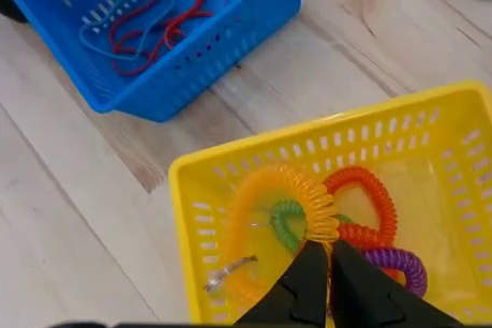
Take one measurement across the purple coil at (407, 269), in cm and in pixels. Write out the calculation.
True size ~ 2.9 cm
Edges: (379, 248), (427, 284)
Size in the image = sqrt((427 - 379)**2 + (284 - 248)**2) = 60 px
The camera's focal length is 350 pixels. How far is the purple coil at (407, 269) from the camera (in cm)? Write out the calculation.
Distance = focal length * true size / size in the image = 350 * 2.9 / 60 = 16.9 cm
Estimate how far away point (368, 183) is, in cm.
19.8
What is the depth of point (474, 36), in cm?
21.8
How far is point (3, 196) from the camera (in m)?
0.245
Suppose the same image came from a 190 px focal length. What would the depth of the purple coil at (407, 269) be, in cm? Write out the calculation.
Distance = focal length * true size / size in the image = 190 * 2.9 / 60 = 9.2 cm
